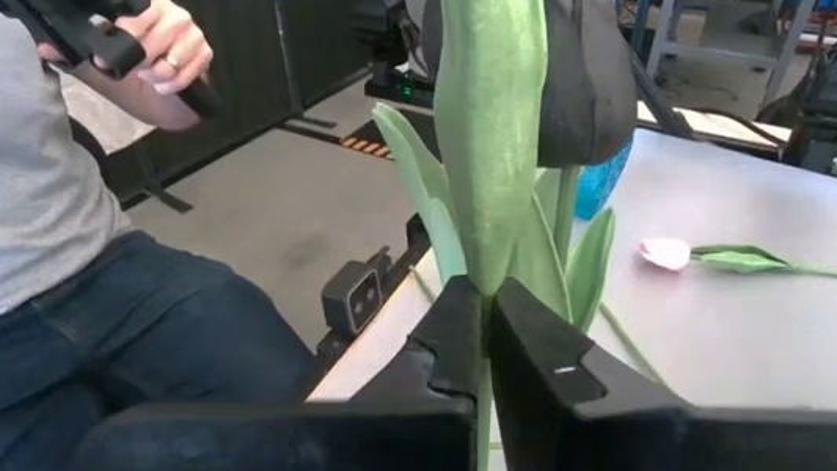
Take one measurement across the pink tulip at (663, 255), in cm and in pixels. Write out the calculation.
True size ~ 4.5 cm
Opposite edges: (641, 255), (690, 255)
Size in pixels = 690 - 641 = 49 px
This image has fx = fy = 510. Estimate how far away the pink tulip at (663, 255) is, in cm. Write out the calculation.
Depth = focal length * true size / size in pixels = 510 * 4.5 / 49 = 46.8 cm
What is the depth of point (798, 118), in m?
0.604
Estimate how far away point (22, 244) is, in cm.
58.7
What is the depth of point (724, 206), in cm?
57.9
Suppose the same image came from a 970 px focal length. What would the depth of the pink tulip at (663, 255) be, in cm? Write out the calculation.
Depth = focal length * true size / size in pixels = 970 * 4.5 / 49 = 89.1 cm
